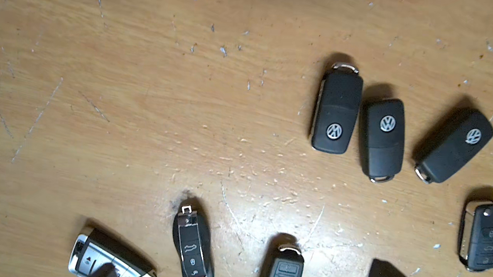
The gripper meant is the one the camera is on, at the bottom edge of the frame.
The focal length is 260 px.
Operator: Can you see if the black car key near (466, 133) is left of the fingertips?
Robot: No
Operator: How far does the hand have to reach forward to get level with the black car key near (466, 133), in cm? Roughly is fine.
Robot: Approx. 13 cm
